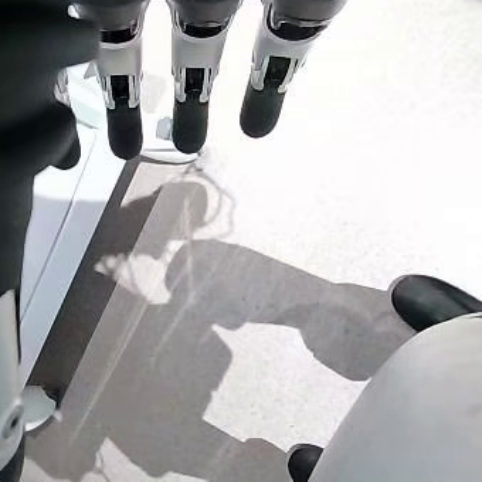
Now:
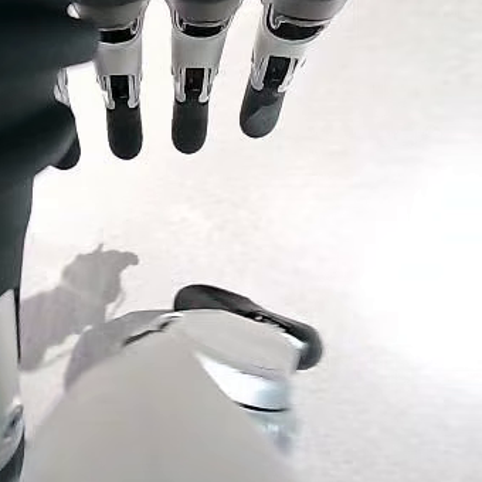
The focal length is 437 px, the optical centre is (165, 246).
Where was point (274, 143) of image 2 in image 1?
out of view
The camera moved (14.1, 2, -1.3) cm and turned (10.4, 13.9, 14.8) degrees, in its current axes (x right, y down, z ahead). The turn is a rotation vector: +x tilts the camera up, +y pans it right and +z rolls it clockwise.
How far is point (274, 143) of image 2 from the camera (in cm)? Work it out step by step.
In image 1: out of view, so can't triangulate
Depth by eye ≈ 66.1 cm
